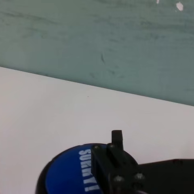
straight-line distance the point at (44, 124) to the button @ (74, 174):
14 cm
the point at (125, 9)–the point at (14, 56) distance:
25 cm
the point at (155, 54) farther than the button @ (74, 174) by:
14 cm
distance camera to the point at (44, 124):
31 cm
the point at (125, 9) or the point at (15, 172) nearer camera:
the point at (15, 172)
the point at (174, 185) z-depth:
10 cm
